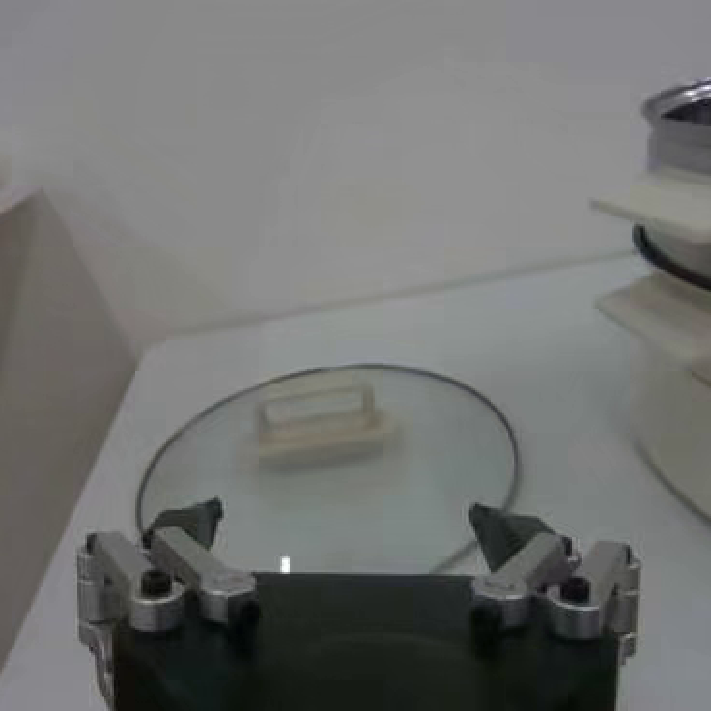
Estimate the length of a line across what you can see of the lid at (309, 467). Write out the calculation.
Real size ≈ 28.2 cm
Edge pixels: (152, 465), (517, 471)
Size in pixels = √((517 - 152)² + (471 - 465)²) = 365 px
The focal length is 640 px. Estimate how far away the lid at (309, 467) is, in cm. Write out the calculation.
Depth = focal length × real size / size in pixels = 640 × 28.2 / 365 = 49.4 cm
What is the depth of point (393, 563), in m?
0.38
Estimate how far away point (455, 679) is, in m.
0.12
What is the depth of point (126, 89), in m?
0.63
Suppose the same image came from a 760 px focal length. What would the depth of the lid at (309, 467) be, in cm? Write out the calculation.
Depth = focal length × real size / size in pixels = 760 × 28.2 / 365 = 58.7 cm
